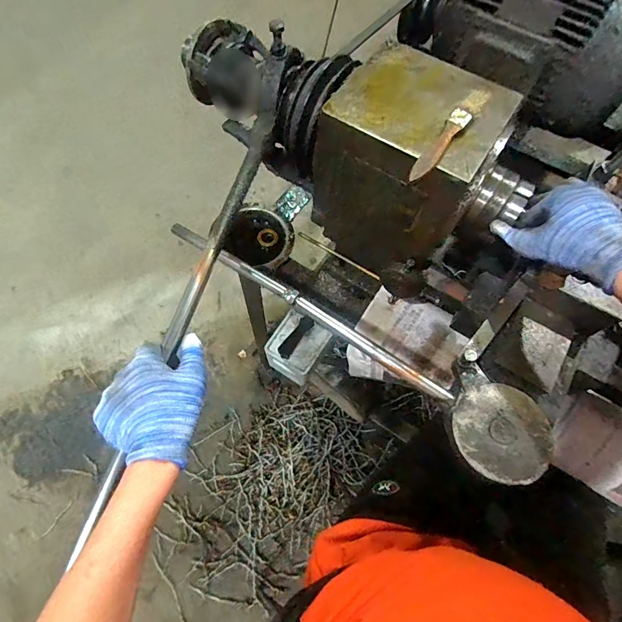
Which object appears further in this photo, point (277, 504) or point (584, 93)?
point (277, 504)

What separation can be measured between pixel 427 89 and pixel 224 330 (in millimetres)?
1124

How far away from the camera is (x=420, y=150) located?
37.3cm

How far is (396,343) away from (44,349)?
1.256 metres

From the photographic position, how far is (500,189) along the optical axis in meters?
0.428

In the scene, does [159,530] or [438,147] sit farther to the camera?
[159,530]

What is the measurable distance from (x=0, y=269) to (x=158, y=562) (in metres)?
1.290

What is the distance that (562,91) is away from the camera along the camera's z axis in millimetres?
580

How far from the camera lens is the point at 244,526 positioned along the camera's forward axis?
111.1cm

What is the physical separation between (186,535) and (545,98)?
4.340ft

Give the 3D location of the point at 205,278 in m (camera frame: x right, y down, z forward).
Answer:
(-0.115, -0.035, 0.414)

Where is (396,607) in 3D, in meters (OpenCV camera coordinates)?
(0.066, 0.229, 0.292)

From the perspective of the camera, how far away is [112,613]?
260 mm

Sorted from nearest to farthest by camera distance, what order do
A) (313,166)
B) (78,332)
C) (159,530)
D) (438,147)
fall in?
(438,147)
(313,166)
(159,530)
(78,332)

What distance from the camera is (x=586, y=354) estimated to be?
457 mm

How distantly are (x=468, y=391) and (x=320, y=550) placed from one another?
290mm

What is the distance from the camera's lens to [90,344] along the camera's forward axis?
51.68 inches

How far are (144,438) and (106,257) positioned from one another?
58.15 inches

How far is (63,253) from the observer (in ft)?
5.166

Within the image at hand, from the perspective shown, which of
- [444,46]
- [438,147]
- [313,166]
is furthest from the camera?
[444,46]

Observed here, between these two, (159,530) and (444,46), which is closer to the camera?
(444,46)

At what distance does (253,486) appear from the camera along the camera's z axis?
1.143m

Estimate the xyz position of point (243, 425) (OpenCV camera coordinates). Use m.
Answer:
(-0.217, 0.370, 1.221)
